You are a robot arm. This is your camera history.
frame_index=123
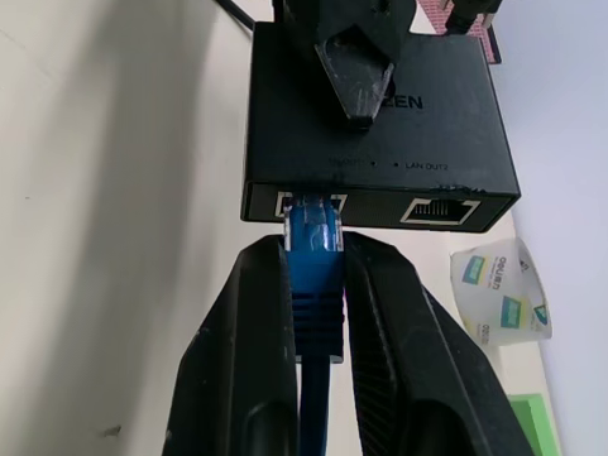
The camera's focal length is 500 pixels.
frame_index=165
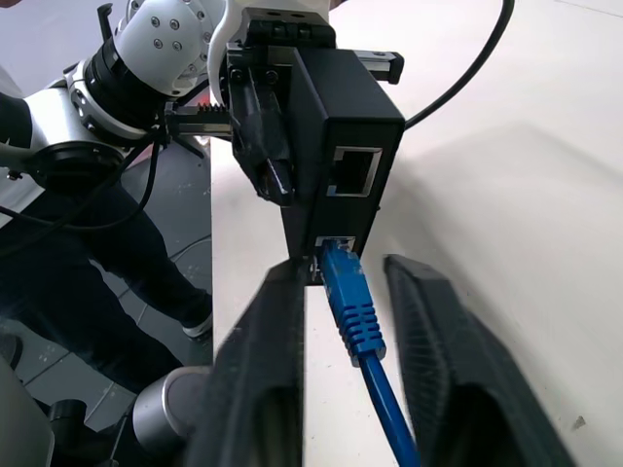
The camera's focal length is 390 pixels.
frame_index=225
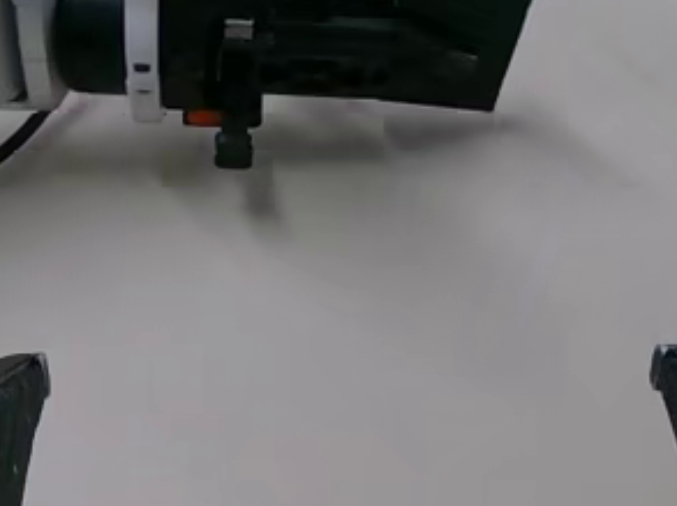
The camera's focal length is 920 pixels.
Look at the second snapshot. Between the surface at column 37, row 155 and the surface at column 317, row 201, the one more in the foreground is the surface at column 317, row 201.
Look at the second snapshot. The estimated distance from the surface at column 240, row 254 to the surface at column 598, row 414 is 228 millimeters.
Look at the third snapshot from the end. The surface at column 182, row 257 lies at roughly 195 millimeters from the camera.
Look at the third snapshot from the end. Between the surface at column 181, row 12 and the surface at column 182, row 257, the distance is 130 millimeters.
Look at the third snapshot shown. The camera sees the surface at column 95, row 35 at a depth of 293 millimeters.
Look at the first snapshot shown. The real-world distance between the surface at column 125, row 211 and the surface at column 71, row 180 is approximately 23 millimeters.
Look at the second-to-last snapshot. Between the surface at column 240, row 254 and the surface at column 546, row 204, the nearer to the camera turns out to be the surface at column 546, row 204.
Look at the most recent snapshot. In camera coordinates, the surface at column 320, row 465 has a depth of 238 millimeters.
